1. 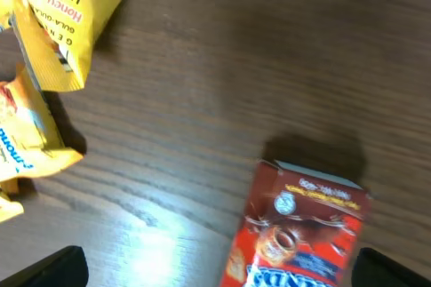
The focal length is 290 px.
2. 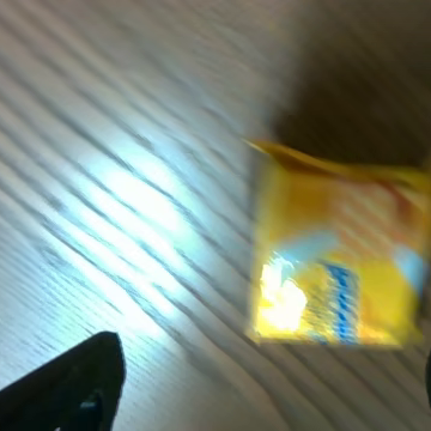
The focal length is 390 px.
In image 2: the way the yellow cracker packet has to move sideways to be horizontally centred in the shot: left.
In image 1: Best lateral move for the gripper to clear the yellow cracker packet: right.
